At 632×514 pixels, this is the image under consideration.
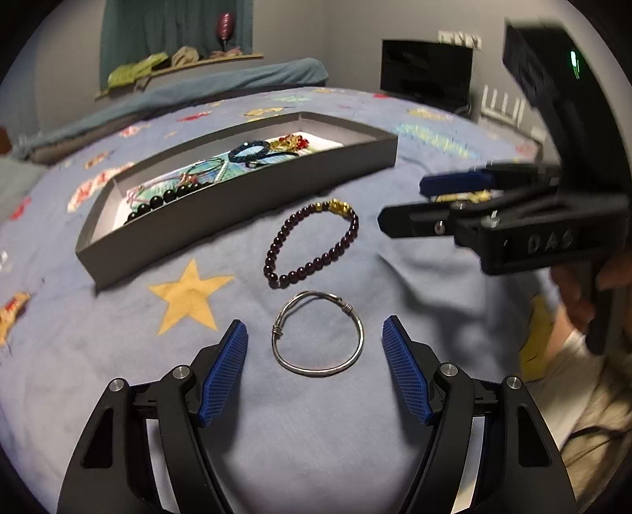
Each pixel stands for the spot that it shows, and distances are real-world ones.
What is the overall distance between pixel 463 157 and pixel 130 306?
0.446 m

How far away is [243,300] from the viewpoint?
5.19 inches

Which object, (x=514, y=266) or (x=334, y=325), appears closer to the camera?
(x=514, y=266)

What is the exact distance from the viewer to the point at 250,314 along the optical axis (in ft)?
0.416

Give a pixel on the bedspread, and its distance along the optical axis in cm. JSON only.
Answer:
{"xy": [119, 356], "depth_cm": 9.5}

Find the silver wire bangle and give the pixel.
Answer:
(318,333)

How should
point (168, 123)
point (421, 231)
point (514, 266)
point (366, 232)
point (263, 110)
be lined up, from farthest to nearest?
point (168, 123) → point (263, 110) → point (366, 232) → point (421, 231) → point (514, 266)

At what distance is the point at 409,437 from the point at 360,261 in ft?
0.337

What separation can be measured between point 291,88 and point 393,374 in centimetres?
135.1

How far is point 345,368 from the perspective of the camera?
0.110 m

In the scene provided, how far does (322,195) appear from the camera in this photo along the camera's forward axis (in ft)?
0.620

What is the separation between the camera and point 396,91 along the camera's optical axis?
1362 mm

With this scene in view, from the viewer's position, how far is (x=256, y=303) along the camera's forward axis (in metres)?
0.132

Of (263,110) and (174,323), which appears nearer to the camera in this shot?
(174,323)

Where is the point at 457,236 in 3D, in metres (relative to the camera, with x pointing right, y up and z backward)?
(0.063, 0.011, -0.095)

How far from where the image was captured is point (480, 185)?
0.137m

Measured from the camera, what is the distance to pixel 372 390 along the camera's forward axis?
0.337 feet

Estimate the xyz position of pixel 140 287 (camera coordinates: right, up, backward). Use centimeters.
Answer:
(-11.4, -1.7, -12.8)

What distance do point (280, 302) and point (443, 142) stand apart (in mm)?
403
